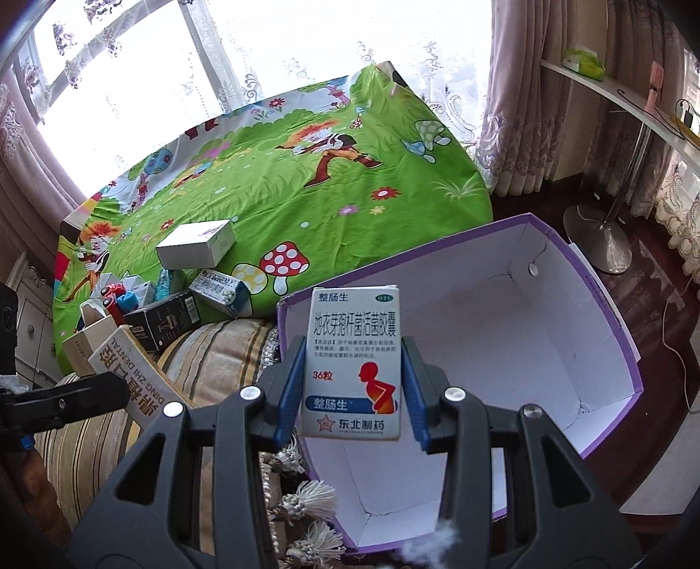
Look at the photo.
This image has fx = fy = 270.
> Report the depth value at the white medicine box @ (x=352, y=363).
It's 106 millimetres away.
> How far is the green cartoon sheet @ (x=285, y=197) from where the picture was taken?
Its depth is about 371 millimetres.
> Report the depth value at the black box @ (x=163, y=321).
Somewhere near 207 millimetres.
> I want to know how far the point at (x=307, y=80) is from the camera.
Looks like 628 millimetres.
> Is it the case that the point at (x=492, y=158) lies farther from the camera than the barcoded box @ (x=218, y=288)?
Yes.
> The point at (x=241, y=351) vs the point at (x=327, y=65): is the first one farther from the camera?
No.
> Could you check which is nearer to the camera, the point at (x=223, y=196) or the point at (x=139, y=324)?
I'd say the point at (x=139, y=324).
